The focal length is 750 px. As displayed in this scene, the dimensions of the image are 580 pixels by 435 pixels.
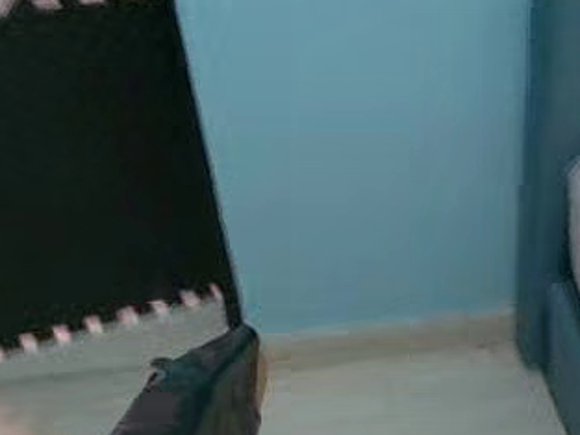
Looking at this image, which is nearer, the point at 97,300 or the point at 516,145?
the point at 516,145

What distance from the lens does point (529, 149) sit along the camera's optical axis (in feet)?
2.88

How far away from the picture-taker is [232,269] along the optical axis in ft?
3.34

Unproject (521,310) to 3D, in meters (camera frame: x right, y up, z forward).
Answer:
(0.314, -0.126, 0.985)

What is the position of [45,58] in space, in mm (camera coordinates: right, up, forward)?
(-290, 190, 987)

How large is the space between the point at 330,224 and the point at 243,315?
7.37 inches

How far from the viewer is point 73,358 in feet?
3.87

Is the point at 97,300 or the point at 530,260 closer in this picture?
the point at 530,260

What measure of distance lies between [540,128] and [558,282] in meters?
0.19

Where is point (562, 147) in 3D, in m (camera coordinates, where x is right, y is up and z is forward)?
(0.310, 0.080, 0.831)

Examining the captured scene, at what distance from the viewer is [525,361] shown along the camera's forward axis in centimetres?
100.8

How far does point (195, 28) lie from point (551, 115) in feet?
1.32

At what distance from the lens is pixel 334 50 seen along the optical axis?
0.87m

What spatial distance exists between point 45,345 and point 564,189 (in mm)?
799

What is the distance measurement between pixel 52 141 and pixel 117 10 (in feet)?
0.63

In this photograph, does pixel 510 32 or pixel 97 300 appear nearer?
pixel 510 32

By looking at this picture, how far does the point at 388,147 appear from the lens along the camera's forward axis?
924 millimetres

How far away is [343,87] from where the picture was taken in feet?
2.92

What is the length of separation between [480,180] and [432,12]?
220mm

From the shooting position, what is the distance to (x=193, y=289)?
121.1cm

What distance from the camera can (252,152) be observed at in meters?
0.93
